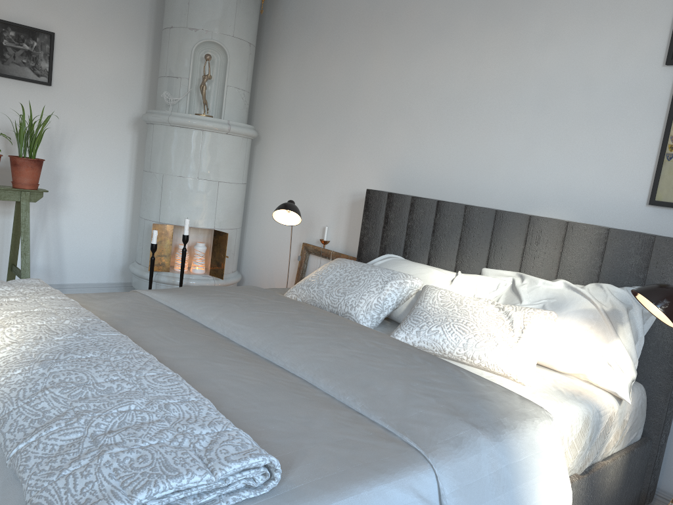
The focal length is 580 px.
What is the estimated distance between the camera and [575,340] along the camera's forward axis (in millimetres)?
2010

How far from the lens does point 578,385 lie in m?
1.94

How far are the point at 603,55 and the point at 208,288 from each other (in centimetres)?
189

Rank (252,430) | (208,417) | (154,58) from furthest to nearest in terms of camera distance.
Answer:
(154,58), (252,430), (208,417)

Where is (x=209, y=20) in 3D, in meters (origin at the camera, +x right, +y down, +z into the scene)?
(-0.80, -1.53, 3.67)

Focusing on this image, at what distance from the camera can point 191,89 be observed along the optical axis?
3.69 meters

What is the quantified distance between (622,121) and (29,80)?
339cm

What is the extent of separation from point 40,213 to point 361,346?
3011 millimetres

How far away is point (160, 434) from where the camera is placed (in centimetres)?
107

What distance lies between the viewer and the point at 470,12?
290cm

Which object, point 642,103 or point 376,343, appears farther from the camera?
point 642,103

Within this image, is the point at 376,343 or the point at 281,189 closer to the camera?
the point at 376,343

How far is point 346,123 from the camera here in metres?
3.57

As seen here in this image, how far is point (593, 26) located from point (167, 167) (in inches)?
101

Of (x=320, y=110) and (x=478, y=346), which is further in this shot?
(x=320, y=110)

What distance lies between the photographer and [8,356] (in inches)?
53.1

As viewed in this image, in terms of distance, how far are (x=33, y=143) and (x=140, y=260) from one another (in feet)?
3.29

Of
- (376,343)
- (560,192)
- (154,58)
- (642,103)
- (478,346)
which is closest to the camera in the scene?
(376,343)

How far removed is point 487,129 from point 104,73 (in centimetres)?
266

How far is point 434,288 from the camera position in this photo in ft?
7.35

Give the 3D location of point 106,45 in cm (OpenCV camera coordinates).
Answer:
(-156, -147, 394)

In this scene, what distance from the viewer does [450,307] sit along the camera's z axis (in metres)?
2.11

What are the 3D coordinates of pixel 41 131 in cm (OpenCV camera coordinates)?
(-168, -75, 332)
